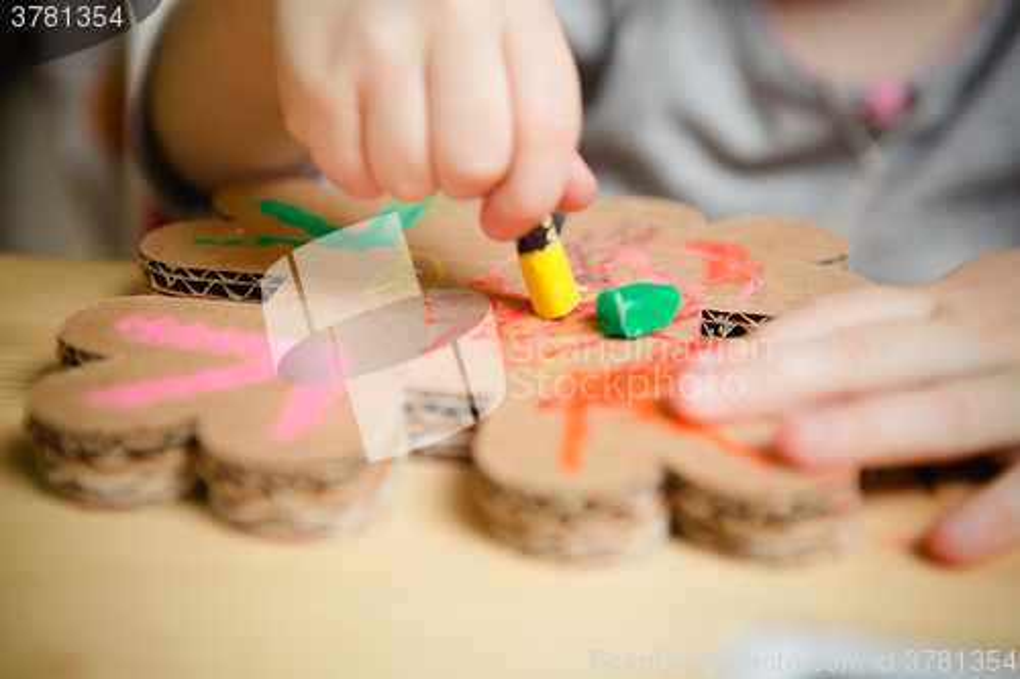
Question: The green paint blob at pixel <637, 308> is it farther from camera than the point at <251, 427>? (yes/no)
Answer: yes

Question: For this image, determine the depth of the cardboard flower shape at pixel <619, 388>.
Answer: 23.5 cm

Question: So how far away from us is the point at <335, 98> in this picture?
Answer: 24.8 cm

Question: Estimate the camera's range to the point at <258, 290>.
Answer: 28.5 cm

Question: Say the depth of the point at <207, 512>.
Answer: 22.0 cm

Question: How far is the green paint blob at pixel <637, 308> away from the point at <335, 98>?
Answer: 9.5 cm

